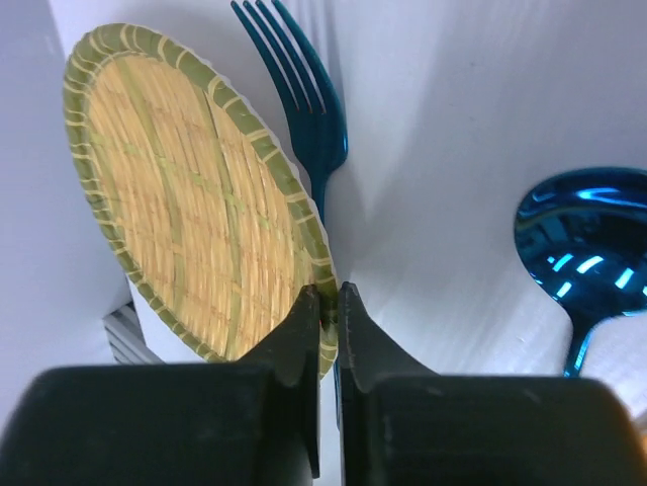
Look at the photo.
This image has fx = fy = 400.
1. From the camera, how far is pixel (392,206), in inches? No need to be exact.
Roughly 5 inches.
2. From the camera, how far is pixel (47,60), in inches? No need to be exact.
Roughly 10 inches.
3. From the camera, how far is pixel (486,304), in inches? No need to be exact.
Roughly 5 inches.
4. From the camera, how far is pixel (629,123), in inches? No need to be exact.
Roughly 3 inches.
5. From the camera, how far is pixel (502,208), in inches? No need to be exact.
Roughly 4 inches.
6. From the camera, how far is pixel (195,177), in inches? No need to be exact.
Roughly 7 inches.
